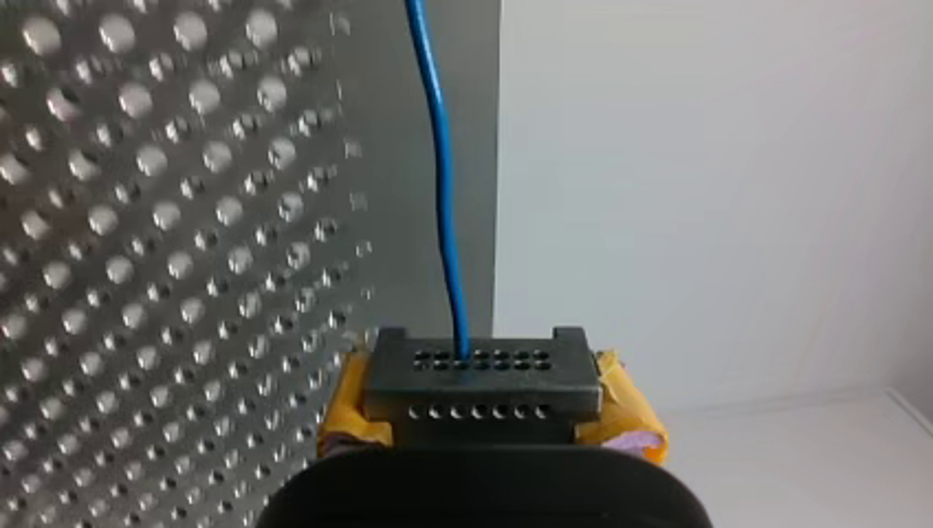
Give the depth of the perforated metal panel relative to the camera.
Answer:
230 millimetres
